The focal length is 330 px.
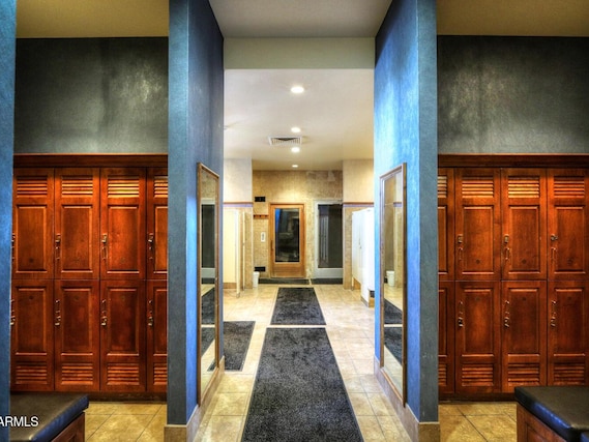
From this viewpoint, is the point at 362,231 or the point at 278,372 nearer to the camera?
the point at 278,372

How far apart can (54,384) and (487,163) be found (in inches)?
171

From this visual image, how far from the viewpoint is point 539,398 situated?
6.37ft

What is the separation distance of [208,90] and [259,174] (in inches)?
274

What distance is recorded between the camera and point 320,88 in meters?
3.90

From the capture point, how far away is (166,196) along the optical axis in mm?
3002

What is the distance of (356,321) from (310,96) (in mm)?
3591

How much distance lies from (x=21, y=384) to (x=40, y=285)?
910 millimetres

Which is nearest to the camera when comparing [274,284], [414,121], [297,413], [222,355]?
[414,121]

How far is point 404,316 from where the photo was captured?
256cm

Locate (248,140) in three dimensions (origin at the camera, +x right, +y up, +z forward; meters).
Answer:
(-0.86, 1.53, 6.31)

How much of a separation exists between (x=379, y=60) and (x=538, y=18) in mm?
1313

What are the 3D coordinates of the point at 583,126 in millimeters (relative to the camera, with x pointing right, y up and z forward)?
(2643, 862, 3058)

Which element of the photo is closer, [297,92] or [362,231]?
[297,92]

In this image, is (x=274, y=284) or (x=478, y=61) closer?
(x=478, y=61)

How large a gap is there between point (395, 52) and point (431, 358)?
2388 mm

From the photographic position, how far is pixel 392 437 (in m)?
2.45

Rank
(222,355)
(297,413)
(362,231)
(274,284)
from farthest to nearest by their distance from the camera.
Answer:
(274,284) → (362,231) → (222,355) → (297,413)

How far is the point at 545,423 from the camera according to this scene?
1851 millimetres

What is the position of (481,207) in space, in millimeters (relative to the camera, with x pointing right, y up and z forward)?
(1692, 122, 3016)

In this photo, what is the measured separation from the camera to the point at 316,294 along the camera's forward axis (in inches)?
304

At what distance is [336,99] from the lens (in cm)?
425

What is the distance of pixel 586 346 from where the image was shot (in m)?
3.01
